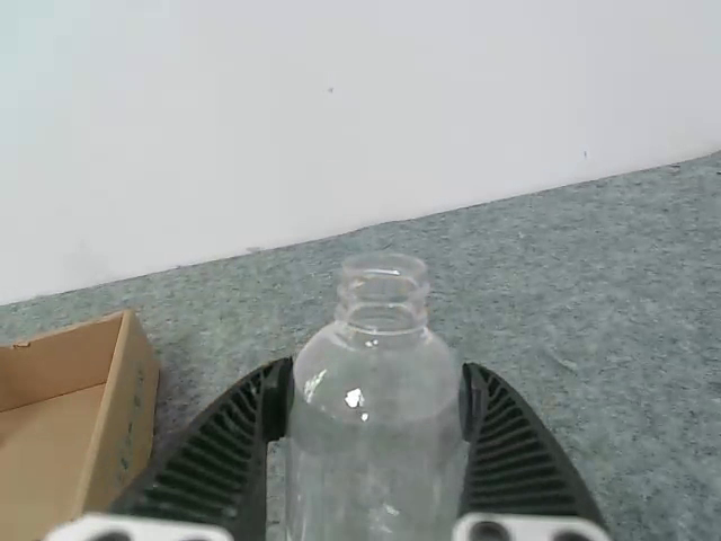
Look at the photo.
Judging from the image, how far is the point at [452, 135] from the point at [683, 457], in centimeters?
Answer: 30.6 centimeters.
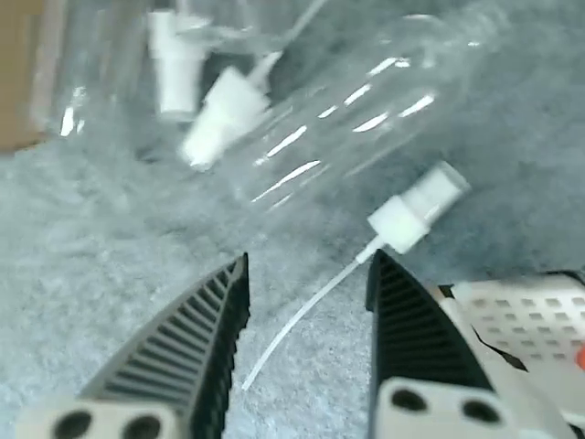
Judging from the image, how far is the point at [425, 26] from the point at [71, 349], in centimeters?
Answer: 25.5 centimeters.
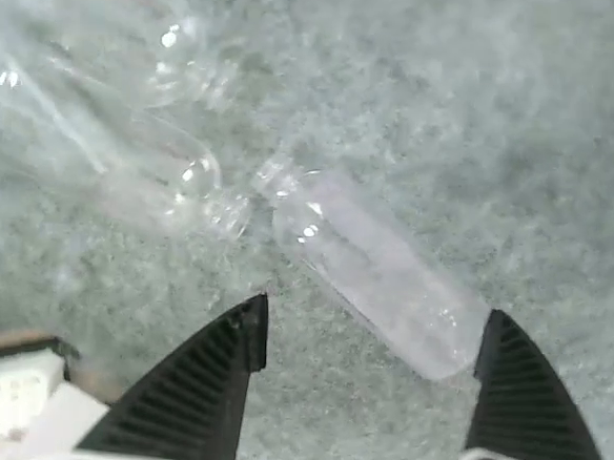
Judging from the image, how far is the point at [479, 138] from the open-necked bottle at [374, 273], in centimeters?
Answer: 7.4 centimeters.
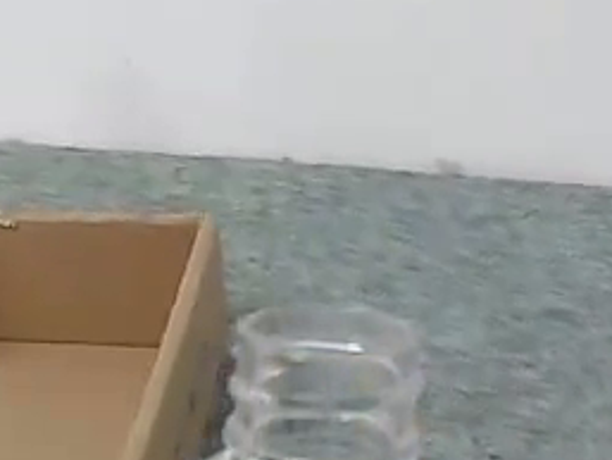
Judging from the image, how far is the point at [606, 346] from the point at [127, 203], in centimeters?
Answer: 20.2 centimeters.
